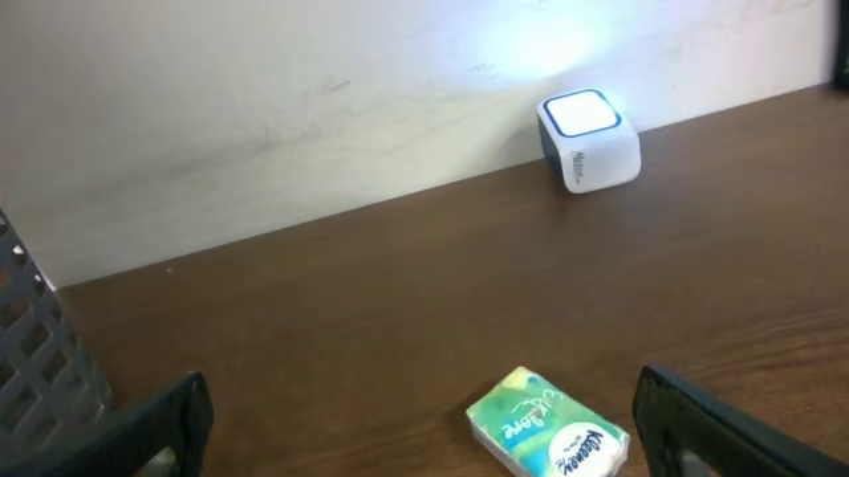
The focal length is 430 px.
Query: how far to strafe and how far to raise or lower to aim at the teal tissue pack
Use meters. Answer in JSON. Positive means right and down.
Result: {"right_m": 0.067, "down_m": 0.126}
Query: Along the gripper's pointing direction, how far is the fingertip plane from the teal tissue pack? Use meters. Answer in JSON.
Result: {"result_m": 0.091}
